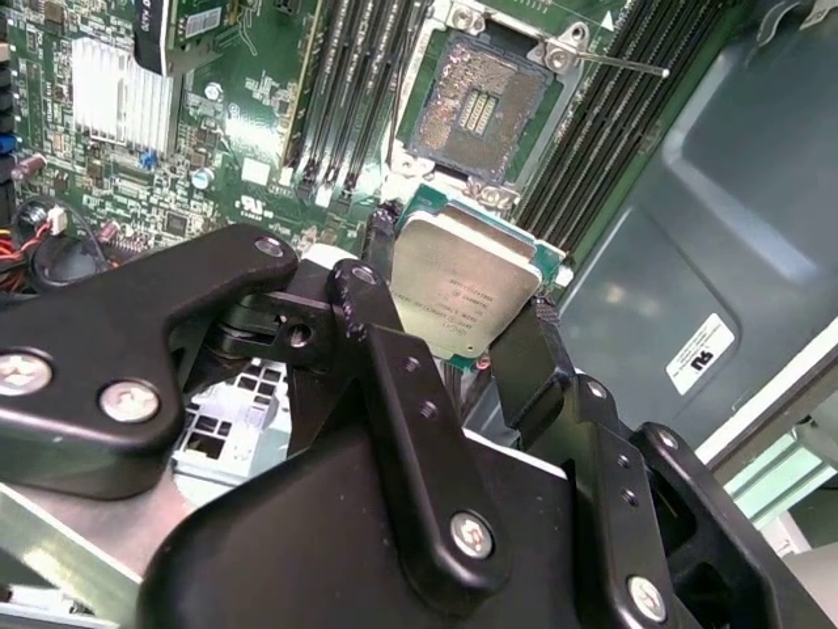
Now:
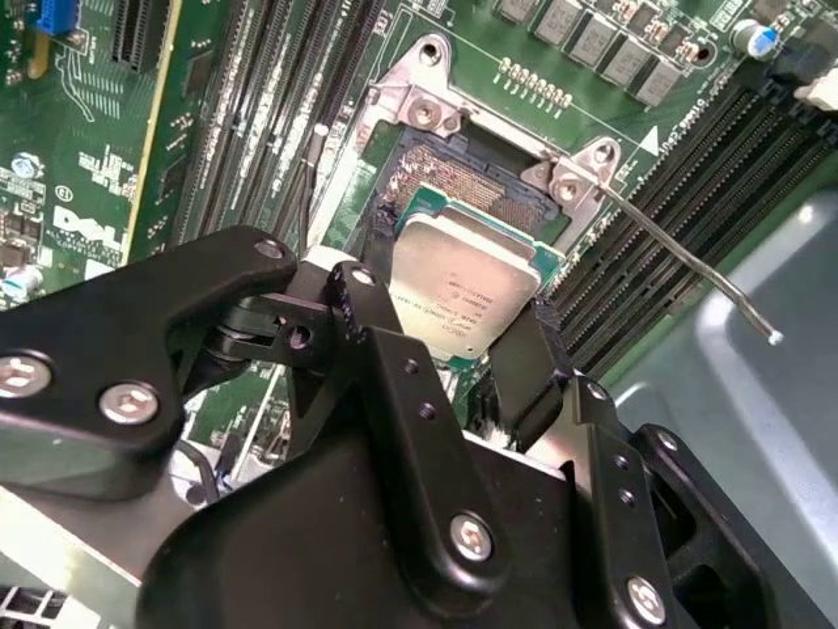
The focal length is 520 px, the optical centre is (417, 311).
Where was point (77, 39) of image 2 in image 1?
[251, 2]
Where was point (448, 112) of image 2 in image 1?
[476, 16]
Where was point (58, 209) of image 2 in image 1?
[229, 121]
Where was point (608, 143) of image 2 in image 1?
[580, 26]
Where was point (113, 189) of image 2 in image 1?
[265, 101]
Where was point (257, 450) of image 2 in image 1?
hidden
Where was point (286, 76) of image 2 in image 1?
[376, 8]
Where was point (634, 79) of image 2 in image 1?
out of view
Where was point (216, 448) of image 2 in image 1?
hidden
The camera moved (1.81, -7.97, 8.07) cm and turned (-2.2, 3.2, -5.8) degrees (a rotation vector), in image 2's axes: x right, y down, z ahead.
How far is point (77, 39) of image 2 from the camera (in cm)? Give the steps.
Same point in image 1: (251, 2)
Lens distortion: small
Without the rotation = (251, 2) rotated by (2.2, -3.2, 5.8) degrees = (249, -49)
Shift in x = 249 - 77 = 172 px
Pixels from centre = 249 - 417 = -168 px
Depth = (focal length * move right - pixels from centre * move ahead) / shift = (520 * 1.81 - (-168) * 8.07) / 172 = (941.2 - (-1355.76)) / 172 = 2296.96 / 172 = 13.4 cm
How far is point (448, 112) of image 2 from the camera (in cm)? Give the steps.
Same point in image 1: (476, 16)
Lens distortion: small
Without the rotation = (476, 16) rotated by (2.2, -3.2, 5.8) degrees = (479, -3)
Shift in y = -3 - 112 = -115 px
Pixels from centre = -3 - 311 = -314 px
Depth = (focal length * move down - pixels from centre * move ahead) / shift = (520 * (-7.97) - (-314) * 8.07) / (-115) = (-4144.4 - (-2533.98)) / (-115) = -1610.42 / (-115) = 14.0 cm
